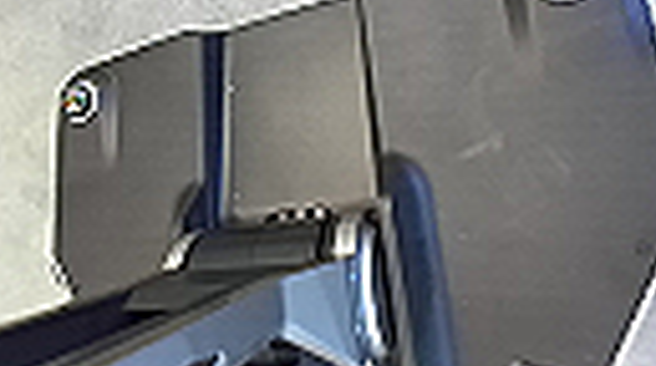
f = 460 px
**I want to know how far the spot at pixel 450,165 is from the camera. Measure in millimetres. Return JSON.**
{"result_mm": 400}

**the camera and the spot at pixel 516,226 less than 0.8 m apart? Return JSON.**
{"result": true}

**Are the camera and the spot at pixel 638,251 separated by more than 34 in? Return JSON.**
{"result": false}

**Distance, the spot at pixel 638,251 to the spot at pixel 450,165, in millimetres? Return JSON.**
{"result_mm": 148}

